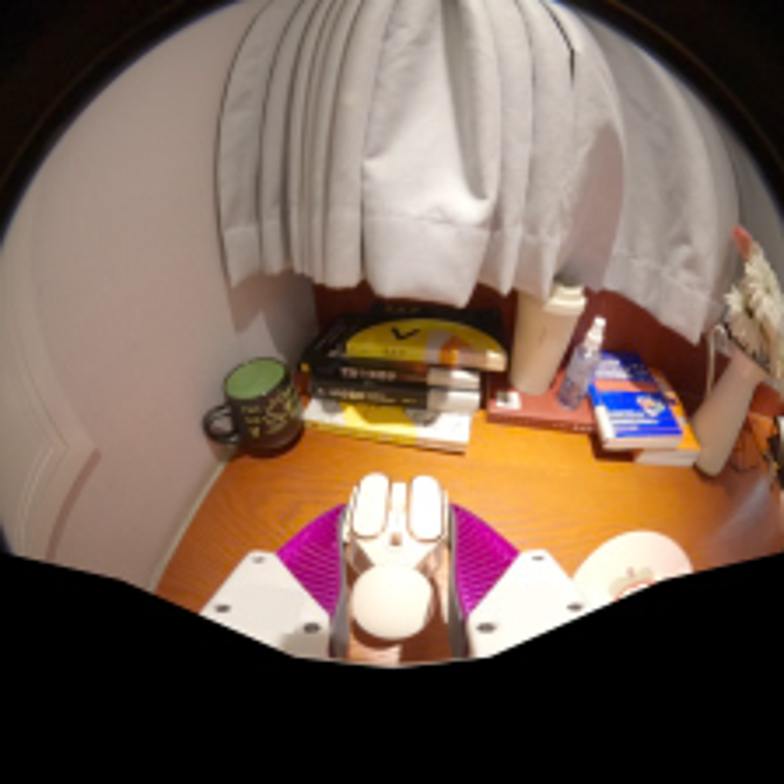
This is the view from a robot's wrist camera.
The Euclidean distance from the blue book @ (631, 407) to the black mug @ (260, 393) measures 48.2 cm.
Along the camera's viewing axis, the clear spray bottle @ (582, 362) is 33.5 cm out.
